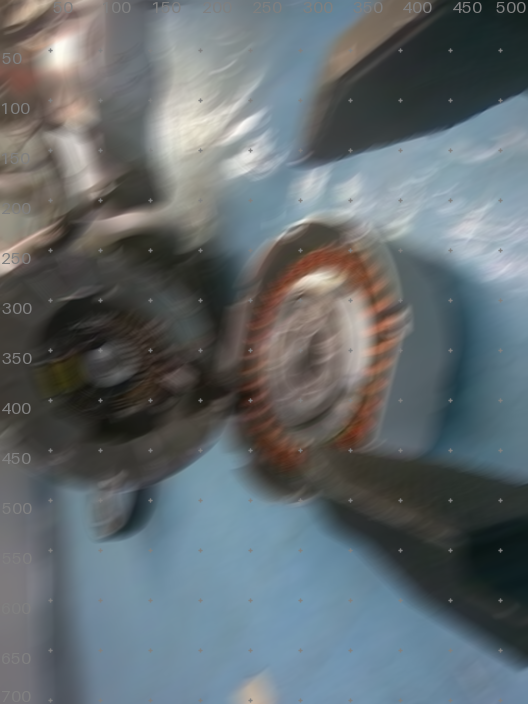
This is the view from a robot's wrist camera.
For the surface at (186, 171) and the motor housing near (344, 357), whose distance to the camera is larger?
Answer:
the surface at (186, 171)
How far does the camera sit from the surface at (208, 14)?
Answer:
373 millimetres
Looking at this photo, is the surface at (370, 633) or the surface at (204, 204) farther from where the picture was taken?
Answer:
the surface at (204, 204)
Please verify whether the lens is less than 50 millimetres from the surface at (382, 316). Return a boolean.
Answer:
false
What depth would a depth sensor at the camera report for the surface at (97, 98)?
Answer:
266 millimetres
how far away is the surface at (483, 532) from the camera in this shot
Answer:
59 millimetres
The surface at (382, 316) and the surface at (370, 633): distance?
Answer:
111 millimetres
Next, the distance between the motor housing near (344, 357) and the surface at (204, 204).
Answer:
224 millimetres
